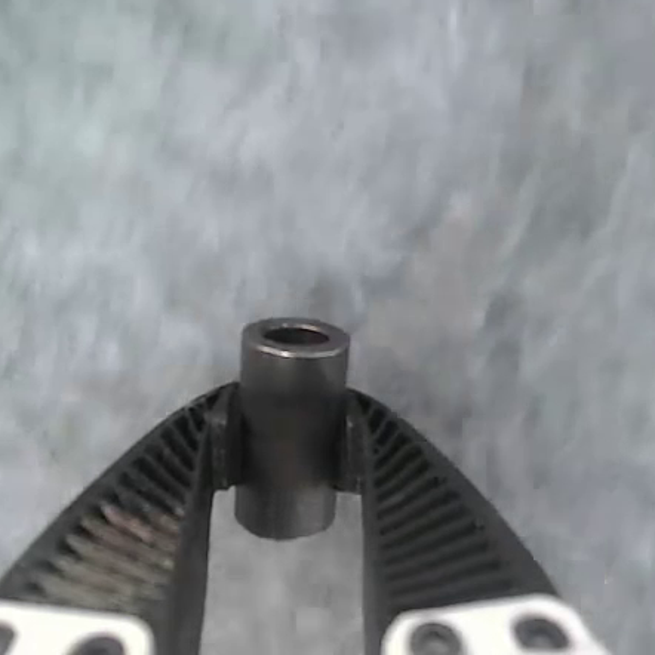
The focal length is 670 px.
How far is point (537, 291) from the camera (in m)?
0.138
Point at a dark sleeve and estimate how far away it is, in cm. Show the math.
Position in the image: (291, 424)
Endpoints: (285, 539), (297, 317)
Apparent span = sqrt((297 - 285)^2 + (539 - 317)^2) = 222 px
Actual span: about 3.8 cm
Depth = focal length * actual span / apparent span = 670 * 3.8 / 222 = 11.5 cm
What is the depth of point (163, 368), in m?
0.128
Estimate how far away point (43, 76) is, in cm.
12.1
